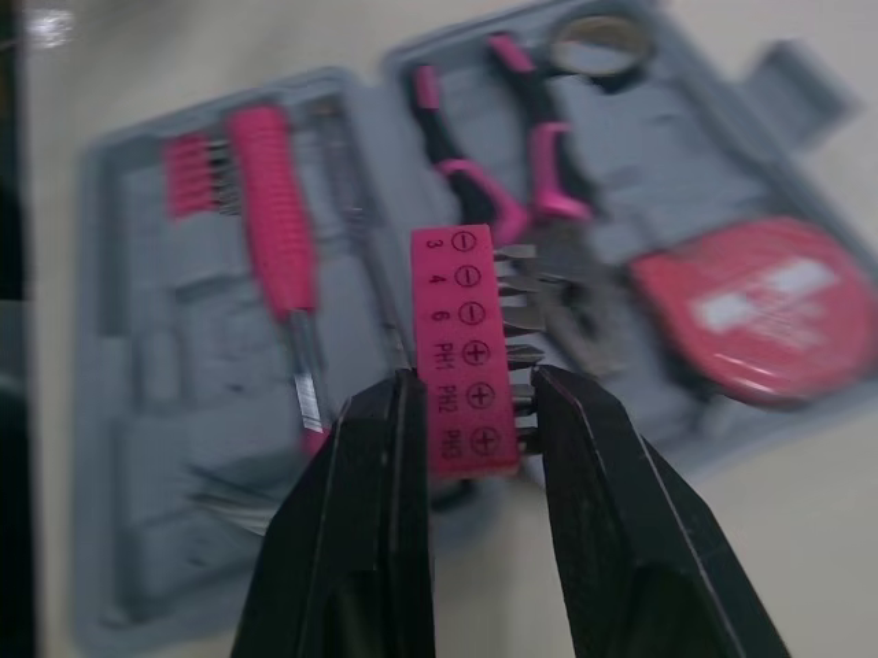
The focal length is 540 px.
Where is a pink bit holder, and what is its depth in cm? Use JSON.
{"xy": [460, 344], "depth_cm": 9.9}
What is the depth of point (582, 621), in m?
0.072
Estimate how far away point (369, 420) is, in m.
0.077
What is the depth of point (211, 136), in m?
0.227
